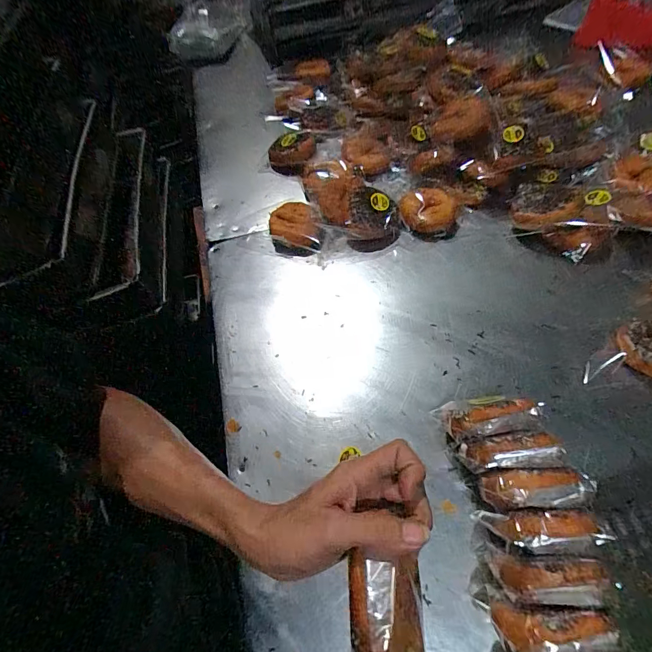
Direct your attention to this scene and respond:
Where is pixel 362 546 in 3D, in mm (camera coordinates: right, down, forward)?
(22, 136, 238)

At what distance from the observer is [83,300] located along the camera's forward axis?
1.673 ft

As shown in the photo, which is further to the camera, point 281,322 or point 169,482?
point 281,322

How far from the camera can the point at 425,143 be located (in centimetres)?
73.5

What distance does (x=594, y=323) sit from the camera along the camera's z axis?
0.549 m

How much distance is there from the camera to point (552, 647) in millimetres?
306

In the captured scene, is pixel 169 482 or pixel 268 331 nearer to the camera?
pixel 169 482

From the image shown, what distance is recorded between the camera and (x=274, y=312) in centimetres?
61.3

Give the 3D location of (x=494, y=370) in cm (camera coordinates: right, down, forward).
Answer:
(23.2, 6.2, 53.2)

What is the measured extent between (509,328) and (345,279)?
25.7 cm

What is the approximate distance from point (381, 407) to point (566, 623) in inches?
10.60

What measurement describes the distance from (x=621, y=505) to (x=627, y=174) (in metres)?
0.542

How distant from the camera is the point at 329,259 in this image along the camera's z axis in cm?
66.1

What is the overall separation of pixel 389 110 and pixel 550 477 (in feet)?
2.510

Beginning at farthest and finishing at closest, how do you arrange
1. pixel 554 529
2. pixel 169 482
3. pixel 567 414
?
pixel 567 414 > pixel 554 529 > pixel 169 482

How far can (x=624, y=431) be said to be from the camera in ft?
1.543

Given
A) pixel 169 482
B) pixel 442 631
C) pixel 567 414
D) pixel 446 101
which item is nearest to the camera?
pixel 169 482

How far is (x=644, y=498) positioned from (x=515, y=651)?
24.9cm

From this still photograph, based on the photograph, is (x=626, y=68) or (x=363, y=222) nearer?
(x=363, y=222)

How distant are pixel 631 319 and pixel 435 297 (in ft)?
0.866

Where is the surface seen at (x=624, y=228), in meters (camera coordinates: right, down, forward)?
(0.461, -0.151, 0.593)

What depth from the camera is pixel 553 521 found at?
0.355 m

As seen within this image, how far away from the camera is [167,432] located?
341 millimetres
